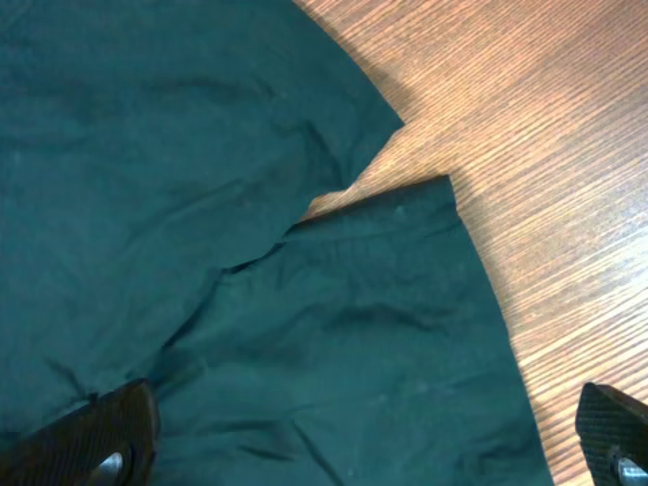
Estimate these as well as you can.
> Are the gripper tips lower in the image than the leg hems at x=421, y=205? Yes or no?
Yes.
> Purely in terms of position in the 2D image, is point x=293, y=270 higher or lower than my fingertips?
Higher.
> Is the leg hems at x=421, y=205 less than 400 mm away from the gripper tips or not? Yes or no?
Yes.
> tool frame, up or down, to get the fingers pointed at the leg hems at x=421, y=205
Down.
